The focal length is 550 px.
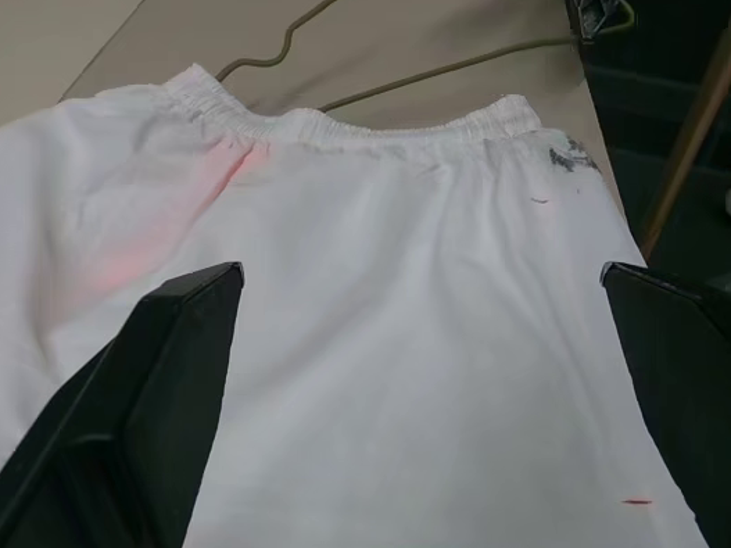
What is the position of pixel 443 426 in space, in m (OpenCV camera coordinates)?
(0.029, 0.057, 0.203)

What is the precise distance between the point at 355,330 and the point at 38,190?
21.6 centimetres

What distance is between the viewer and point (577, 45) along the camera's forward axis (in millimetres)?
378

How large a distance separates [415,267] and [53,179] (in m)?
0.224

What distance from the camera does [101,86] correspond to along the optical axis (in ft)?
1.313

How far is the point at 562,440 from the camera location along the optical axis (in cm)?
19.6

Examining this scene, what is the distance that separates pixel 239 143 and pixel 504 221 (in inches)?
6.24

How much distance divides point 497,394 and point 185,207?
0.617 feet

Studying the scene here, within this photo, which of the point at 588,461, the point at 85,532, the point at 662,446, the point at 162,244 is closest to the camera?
the point at 85,532

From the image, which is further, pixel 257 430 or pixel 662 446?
pixel 257 430

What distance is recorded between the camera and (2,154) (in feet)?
1.077

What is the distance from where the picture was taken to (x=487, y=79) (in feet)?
1.180

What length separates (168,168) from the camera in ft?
1.037

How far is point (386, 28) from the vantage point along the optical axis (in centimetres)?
41.6

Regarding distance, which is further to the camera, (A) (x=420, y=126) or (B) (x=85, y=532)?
(A) (x=420, y=126)

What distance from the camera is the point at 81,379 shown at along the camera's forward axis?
68 mm

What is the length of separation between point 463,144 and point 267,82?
0.163 m

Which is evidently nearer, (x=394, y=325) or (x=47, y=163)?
(x=394, y=325)

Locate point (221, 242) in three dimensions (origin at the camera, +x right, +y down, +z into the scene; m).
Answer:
(-0.069, -0.015, 0.263)

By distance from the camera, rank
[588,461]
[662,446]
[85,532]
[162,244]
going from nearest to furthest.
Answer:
[85,532]
[662,446]
[588,461]
[162,244]

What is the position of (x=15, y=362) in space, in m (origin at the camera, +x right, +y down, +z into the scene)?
(-0.147, 0.038, 0.230)

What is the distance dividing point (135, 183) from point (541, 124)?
0.797 ft

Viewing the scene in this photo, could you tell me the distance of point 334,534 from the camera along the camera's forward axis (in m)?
0.184
